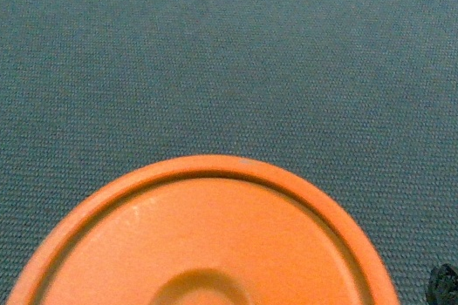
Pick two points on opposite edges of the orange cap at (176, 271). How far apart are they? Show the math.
Actual size ≈ 7.0 cm
Edge pixels: (23, 271), (386, 271)
Apparent size = 386 − 23 = 363 px
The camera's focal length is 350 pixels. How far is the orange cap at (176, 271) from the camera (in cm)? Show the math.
Distance from the camera = focal length × actual size / apparent size = 350 × 7.0 / 363 = 6.7 cm
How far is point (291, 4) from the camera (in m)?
0.211
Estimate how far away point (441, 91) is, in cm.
17.3
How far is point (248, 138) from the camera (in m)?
0.150
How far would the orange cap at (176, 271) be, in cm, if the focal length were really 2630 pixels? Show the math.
Distance from the camera = focal length × actual size / apparent size = 2630 × 7.0 / 363 = 50.7 cm
